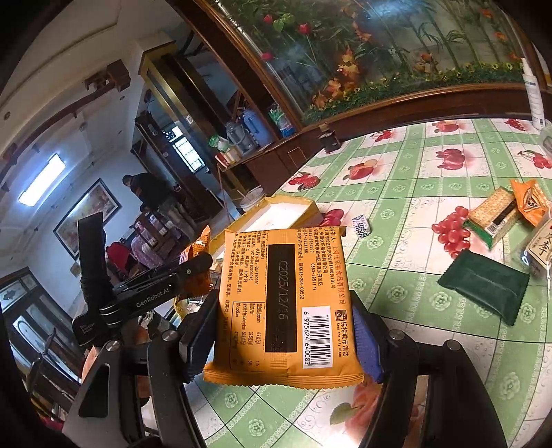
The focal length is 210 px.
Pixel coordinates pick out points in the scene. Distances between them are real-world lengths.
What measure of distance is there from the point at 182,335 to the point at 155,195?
2949 mm

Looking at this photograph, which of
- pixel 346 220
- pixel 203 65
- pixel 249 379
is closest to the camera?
pixel 249 379

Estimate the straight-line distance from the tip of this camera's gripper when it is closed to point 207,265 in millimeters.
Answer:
133

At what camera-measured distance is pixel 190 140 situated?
85.24 inches

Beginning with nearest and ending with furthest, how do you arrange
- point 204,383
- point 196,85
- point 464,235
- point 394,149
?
point 464,235 → point 204,383 → point 394,149 → point 196,85

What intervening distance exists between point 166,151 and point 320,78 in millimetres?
3214

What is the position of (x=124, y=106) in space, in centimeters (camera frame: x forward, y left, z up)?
(236.8, 272.6, 226.3)

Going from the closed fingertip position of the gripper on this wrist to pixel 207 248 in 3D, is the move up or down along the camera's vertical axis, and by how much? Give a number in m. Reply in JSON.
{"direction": "up", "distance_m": 0.024}

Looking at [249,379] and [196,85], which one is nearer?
[249,379]

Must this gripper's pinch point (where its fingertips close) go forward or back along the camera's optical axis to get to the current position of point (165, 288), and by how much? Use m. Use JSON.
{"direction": "forward", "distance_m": 0.033}

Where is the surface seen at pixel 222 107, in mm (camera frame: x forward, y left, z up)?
(2006, 674, 1475)

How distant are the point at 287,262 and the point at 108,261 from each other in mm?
5100

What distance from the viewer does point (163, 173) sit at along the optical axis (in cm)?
381.2

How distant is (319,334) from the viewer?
90 mm

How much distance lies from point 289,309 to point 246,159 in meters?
1.830

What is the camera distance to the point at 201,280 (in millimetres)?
226

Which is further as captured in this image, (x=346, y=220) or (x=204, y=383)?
(x=346, y=220)

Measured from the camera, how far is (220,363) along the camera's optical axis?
0.277 ft

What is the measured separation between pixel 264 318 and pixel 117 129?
4.972 meters

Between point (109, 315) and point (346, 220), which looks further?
point (346, 220)

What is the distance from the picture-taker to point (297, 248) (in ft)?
0.375

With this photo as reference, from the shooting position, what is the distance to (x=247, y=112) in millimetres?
1551

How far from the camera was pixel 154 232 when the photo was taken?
9.118 feet

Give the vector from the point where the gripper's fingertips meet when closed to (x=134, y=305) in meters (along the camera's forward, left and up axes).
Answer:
(0.008, 0.122, -0.020)

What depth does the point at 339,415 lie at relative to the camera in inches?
5.04

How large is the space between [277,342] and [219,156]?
87.61 inches

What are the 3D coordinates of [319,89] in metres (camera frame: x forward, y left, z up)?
(1.154, -0.254, 0.991)
